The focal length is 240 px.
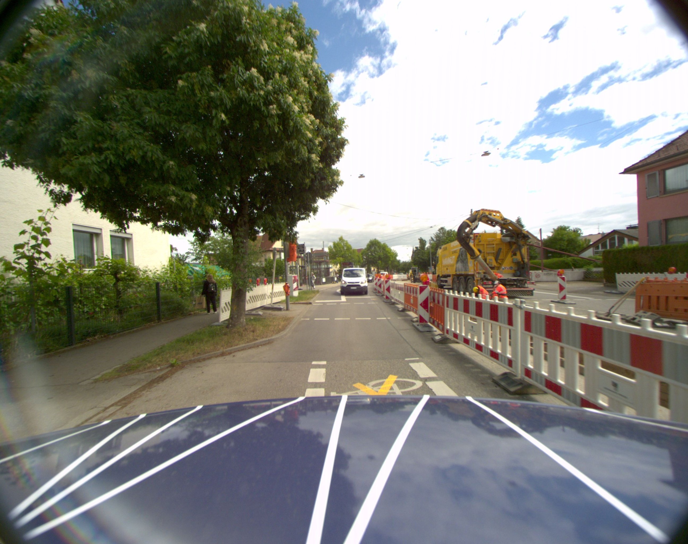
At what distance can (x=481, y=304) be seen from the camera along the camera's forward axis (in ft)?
38.6

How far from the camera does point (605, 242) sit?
41333mm

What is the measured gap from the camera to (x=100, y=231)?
30.2ft

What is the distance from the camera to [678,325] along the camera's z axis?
5847 mm

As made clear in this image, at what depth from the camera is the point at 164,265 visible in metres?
12.2

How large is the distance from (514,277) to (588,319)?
16.5 feet

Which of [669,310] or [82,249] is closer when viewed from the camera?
[669,310]

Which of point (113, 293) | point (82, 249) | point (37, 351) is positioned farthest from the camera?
point (82, 249)

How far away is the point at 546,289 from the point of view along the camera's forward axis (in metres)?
19.6

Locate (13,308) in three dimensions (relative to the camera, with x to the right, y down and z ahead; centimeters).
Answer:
(-906, 92, 659)

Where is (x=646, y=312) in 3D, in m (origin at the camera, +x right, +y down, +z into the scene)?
(8.18, 1.02, 6.56)

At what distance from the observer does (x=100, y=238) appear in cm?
924

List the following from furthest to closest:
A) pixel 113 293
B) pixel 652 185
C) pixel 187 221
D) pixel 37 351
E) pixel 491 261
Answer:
pixel 652 185 > pixel 491 261 > pixel 113 293 > pixel 37 351 > pixel 187 221

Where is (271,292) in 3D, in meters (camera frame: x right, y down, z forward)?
(-3.19, 0.77, 10.44)

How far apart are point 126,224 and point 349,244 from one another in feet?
186

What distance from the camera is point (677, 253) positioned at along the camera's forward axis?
11919 millimetres

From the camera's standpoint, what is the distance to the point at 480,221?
37.3 feet

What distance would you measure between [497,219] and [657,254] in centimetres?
937

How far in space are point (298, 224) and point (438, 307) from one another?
5913 mm

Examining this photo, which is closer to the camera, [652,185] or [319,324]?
[319,324]

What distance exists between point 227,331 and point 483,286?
40.9 ft

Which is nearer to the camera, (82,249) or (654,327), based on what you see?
(654,327)

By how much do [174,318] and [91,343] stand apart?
272 centimetres
